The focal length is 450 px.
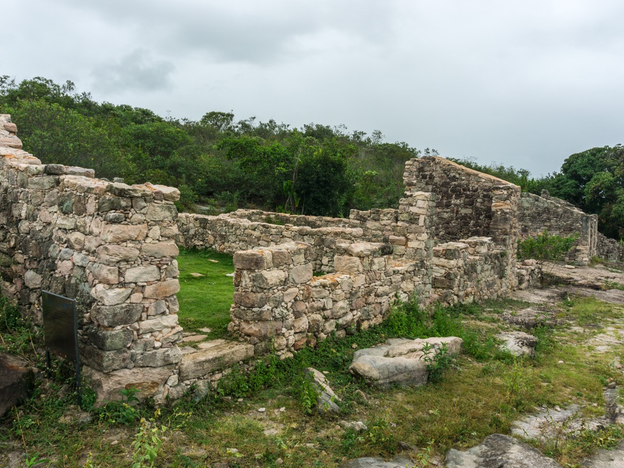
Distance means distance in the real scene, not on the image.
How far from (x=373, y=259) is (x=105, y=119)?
93.0 feet

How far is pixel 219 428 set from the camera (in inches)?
188

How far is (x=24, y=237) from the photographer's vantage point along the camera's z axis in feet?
19.5

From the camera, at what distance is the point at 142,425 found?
4.41 m

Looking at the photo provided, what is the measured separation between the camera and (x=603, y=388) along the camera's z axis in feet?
23.2

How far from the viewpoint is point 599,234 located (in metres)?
28.3

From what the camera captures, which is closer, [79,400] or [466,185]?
[79,400]

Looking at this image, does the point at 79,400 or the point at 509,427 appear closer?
the point at 79,400

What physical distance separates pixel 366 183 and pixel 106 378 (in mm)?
26929

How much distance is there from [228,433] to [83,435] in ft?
4.63

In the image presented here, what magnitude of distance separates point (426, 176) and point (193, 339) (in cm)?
1211

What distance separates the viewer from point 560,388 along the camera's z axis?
6934 mm

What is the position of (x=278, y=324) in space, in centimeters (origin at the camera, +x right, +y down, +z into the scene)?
(-48, 131, 646)

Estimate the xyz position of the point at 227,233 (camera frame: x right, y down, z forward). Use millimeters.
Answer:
(-2591, -10, 13611)

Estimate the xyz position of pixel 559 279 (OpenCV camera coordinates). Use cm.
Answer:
(931, 171, 1722)

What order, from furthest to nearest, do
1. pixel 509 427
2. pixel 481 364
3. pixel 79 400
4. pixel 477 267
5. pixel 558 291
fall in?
pixel 558 291 > pixel 477 267 > pixel 481 364 > pixel 509 427 > pixel 79 400

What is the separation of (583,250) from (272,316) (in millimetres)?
22381

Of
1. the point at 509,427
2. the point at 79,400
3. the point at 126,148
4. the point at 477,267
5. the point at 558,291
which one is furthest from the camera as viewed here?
the point at 126,148

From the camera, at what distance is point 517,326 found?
10.5 m

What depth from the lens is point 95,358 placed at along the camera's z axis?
4.72 meters

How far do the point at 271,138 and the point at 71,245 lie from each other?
35744 millimetres

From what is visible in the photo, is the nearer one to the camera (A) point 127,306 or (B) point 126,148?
(A) point 127,306

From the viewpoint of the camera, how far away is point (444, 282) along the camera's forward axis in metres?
11.3
